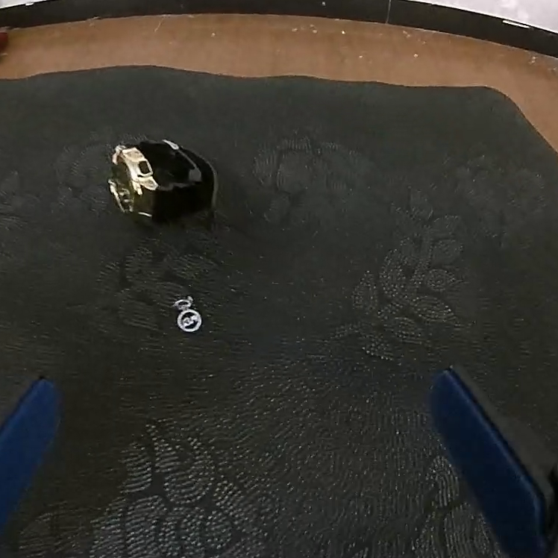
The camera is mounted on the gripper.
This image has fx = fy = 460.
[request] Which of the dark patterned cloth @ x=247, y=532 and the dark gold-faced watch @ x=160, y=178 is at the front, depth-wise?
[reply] dark patterned cloth
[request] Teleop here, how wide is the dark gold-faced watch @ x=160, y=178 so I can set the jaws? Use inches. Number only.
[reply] 2.9
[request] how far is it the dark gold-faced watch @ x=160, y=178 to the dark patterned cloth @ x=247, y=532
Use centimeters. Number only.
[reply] 21.6
